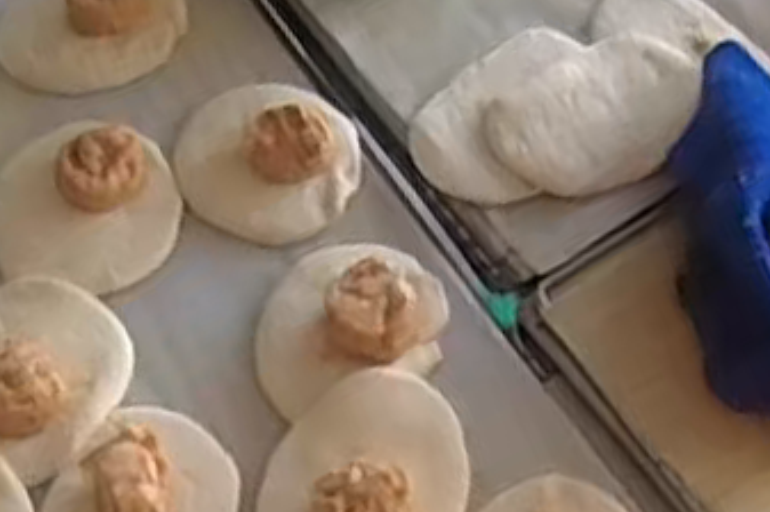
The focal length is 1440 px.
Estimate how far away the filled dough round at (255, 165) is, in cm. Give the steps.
Endpoints: (172, 163), (361, 163)
True size ~ 9.1 cm
Apparent size = 361 - 172 = 189 px
Depth = focal length * true size / apparent size = 1440 * 9.1 / 189 = 69.3 cm
